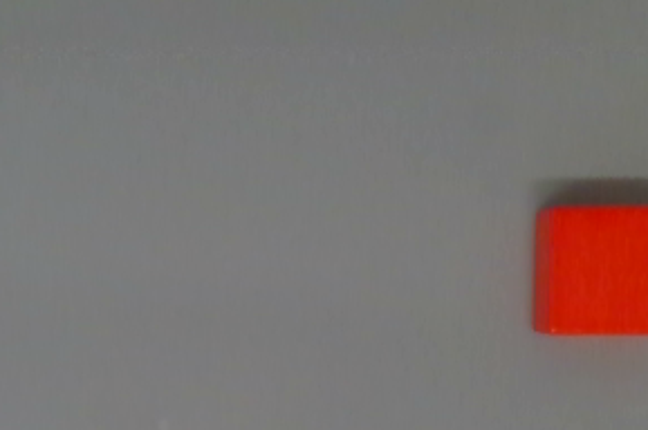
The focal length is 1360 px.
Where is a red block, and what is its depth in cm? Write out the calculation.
Position in the image: (608, 260)
Opposite edges: (607, 207), (607, 334)
Size in pixels = 334 - 207 = 127 px
True size ≈ 4.4 cm
Distance from the camera = focal length * true size / size in pixels = 1360 * 4.4 / 127 = 47.1 cm
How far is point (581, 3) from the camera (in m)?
0.486
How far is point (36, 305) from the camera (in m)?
0.483
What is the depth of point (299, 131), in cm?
48.4
